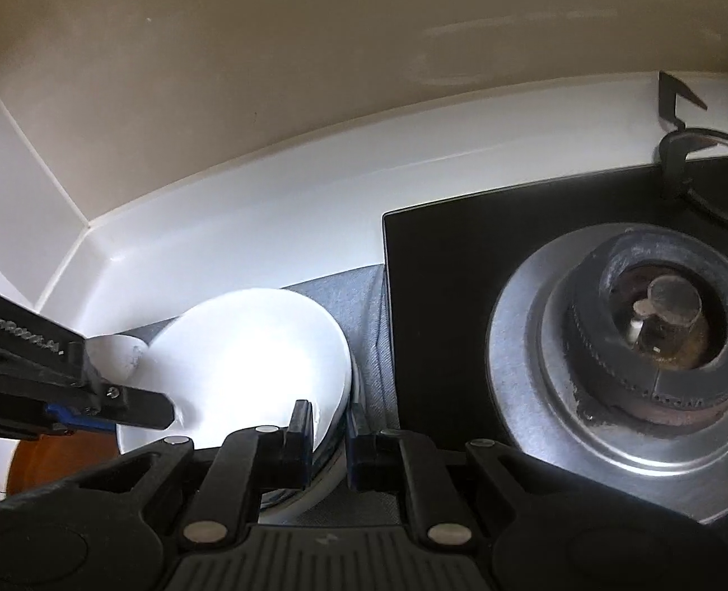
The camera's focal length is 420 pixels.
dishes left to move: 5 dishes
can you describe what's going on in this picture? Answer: a black gripper is reaching over a kitchen counter towards a stack of white dishes resting on a grey-blue cloth. to the right there's a black gas hob with a round metal burner, and a plain beige wall runs along the back.
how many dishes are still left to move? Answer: 5 dishes
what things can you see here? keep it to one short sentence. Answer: a stack of white dishes, a grey-blue cloth, a gas hob, something brown at the left and a black gripper.
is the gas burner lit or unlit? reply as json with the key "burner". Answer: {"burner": "unlit"}
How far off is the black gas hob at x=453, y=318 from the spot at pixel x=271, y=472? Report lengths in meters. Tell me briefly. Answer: Straight line: 0.178 meters.
